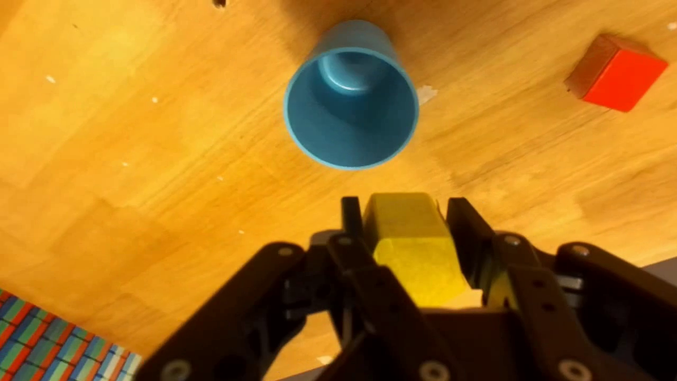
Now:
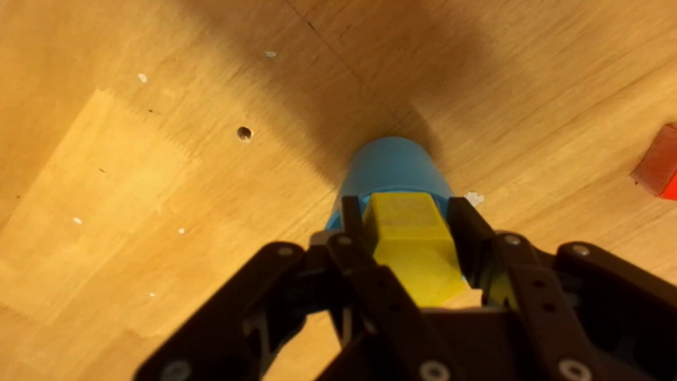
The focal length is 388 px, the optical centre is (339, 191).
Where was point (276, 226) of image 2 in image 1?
[246, 103]
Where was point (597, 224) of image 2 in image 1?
[531, 127]
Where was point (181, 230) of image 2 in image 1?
[154, 99]
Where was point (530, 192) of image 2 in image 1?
[478, 90]
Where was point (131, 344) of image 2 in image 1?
[103, 213]
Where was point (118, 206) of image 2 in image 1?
[92, 68]
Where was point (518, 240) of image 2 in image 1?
on the gripper
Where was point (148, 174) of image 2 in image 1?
[123, 36]
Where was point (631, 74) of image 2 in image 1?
out of view
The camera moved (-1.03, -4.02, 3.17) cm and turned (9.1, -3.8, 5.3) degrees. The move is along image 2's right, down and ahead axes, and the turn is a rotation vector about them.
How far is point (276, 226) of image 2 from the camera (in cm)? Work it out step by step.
Match in image 1: (246, 103)
Lens distortion: small
Corrected for the turn = (246, 103) rotated by (-9.1, 3.8, -5.3) degrees = (270, 174)
Parallax in y = 174 - 226 = -52 px
Pixels from centre = 174 - 191 = -17 px
Depth = (focal length * move down - pixels from centre * move ahead) / parallax = (388 * (-4.02) - (-17) * 3.17) / (-52) = (-1559.76 - (-53.89)) / (-52) = -1505.87 / (-52) = 29.0 cm
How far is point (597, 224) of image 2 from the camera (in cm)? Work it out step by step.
Match in image 1: (531, 127)
Lens distortion: small
Corrected for the turn = (531, 127) rotated by (-9.1, 3.8, -5.3) degrees = (556, 169)
Parallax in y = 169 - 224 = -55 px
Pixels from centre = 169 - 191 = -22 px
Depth = (focal length * move down - pixels from centre * move ahead) / parallax = (388 * (-4.02) - (-22) * 3.17) / (-55) = (-1559.76 - (-69.74)) / (-55) = -1490.02 / (-55) = 27.1 cm
